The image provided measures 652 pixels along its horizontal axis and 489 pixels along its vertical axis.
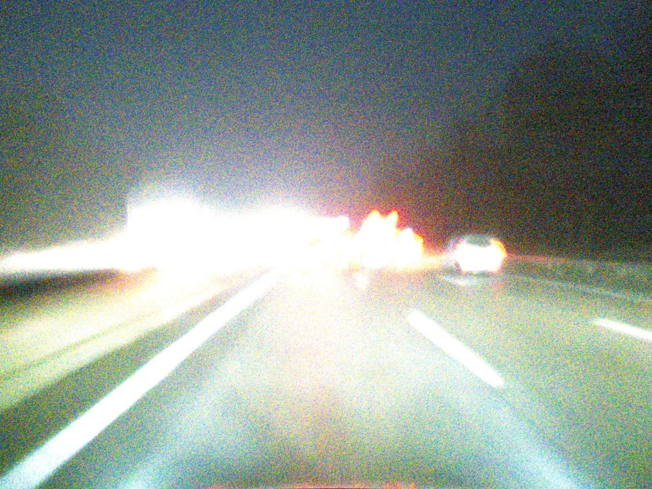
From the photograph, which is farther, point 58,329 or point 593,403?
point 58,329

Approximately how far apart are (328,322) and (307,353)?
12.1 feet

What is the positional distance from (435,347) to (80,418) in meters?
5.71

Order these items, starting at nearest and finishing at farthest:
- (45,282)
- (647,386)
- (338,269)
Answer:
(647,386) < (45,282) < (338,269)

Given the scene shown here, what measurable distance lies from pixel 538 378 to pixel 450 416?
2.23m

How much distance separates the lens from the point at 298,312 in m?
14.2

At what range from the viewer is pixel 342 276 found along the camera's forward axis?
2912 centimetres

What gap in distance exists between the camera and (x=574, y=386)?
7.31 meters

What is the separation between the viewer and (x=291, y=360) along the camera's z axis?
8.69 meters

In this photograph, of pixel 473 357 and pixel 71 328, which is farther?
pixel 473 357

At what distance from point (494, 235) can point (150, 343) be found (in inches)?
889

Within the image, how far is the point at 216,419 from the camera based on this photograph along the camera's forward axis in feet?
19.2

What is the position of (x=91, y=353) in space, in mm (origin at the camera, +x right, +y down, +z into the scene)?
(-2882, 1283, 8107)

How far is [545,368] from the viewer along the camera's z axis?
27.5 ft

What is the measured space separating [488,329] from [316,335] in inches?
132

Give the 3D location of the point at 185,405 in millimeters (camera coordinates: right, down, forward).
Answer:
(-1347, 1474, 6339)

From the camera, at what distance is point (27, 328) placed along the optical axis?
6.65 meters

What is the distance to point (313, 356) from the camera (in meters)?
8.87

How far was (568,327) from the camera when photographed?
12675mm

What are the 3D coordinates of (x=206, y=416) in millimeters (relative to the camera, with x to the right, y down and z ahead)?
(-1069, 1465, 5889)

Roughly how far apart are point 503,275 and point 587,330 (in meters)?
17.9

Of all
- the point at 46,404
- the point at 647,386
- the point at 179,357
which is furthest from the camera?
the point at 179,357
